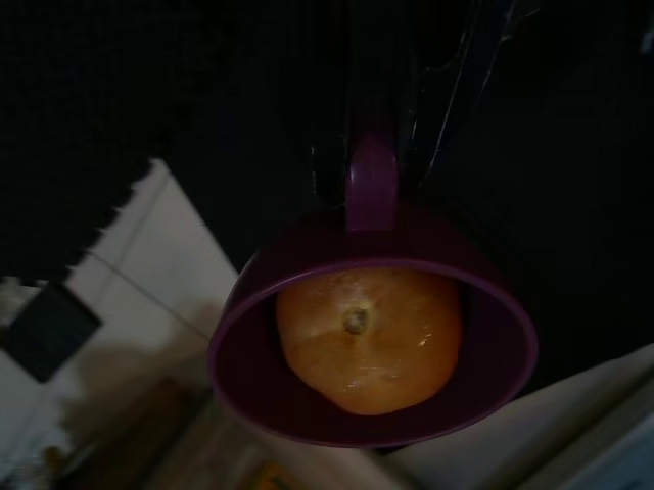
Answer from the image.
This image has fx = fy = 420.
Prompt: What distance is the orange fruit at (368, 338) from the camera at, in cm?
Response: It's about 11.2cm away.

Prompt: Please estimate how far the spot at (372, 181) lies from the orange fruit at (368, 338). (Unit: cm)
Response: Approximately 5.3cm.

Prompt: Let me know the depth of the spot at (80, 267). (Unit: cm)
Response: It's about 64.9cm away.

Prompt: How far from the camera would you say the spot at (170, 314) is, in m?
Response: Approximately 0.650m.

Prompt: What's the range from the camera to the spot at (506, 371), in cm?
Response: Close to 11.8cm.

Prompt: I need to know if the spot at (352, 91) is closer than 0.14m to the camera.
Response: Yes

